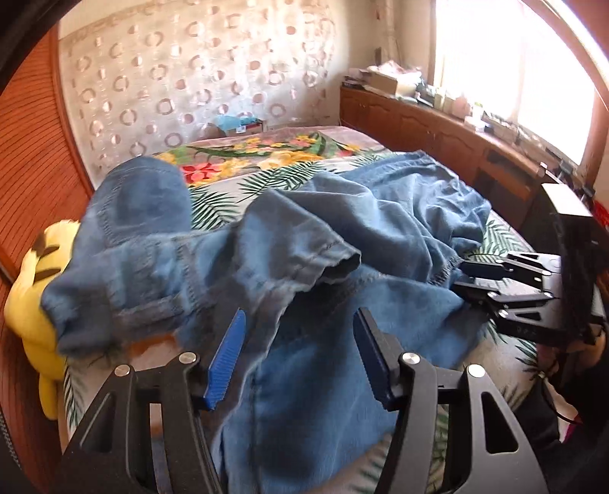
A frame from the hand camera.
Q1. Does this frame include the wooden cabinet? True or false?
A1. True.

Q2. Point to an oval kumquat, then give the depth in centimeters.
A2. I can't tell, because I don't see any oval kumquat.

